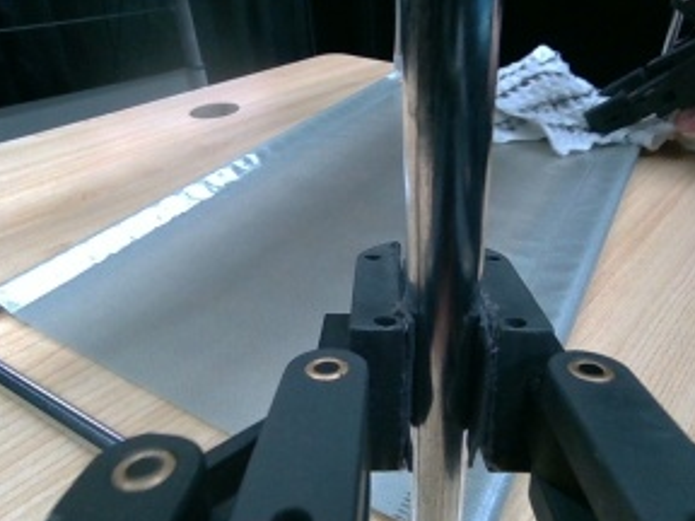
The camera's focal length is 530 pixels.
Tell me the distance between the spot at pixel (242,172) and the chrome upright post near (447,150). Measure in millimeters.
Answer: 358 mm.
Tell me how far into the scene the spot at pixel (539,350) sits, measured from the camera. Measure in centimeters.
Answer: 7.6 cm.
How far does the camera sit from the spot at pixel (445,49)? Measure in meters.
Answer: 0.062 m.
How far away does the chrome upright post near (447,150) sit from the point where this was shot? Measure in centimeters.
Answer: 6.8 cm.
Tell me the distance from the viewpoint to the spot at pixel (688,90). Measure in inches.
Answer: 12.9 in.
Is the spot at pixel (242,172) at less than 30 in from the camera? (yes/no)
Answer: Yes.
